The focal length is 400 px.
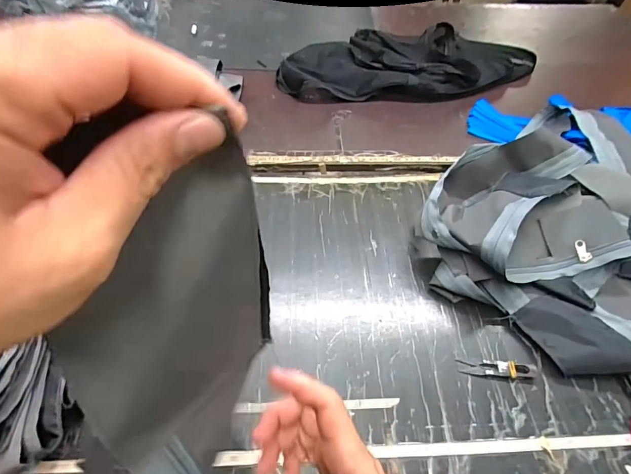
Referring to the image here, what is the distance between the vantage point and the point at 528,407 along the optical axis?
1.713 feet

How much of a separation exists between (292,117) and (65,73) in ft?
2.87

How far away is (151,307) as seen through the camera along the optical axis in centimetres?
17.6

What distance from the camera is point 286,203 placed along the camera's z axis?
2.542 feet

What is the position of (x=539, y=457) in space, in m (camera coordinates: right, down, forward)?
(0.269, 0.263, 0.484)

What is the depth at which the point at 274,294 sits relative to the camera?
2.065 feet

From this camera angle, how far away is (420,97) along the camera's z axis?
990 mm

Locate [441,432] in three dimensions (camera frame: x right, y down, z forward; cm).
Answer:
(15.7, 24.3, 50.3)

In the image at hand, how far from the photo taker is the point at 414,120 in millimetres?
963

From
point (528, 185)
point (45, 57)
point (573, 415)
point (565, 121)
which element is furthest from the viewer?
point (565, 121)

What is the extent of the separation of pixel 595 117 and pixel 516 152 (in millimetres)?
294

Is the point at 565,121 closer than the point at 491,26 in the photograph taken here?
Yes

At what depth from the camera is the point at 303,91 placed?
992 millimetres

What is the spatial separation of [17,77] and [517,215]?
608 mm

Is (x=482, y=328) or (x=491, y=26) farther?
(x=491, y=26)

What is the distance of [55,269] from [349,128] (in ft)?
2.83

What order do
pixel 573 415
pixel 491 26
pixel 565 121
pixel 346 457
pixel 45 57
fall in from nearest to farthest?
pixel 45 57 < pixel 346 457 < pixel 573 415 < pixel 565 121 < pixel 491 26

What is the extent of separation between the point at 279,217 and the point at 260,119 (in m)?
0.30

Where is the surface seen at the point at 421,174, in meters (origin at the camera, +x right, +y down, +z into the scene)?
(0.223, -0.131, 0.850)

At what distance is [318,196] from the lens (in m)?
0.80

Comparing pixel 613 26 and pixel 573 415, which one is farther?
pixel 613 26

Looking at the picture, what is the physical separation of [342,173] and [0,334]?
0.75 meters

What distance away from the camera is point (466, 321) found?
61.1 centimetres
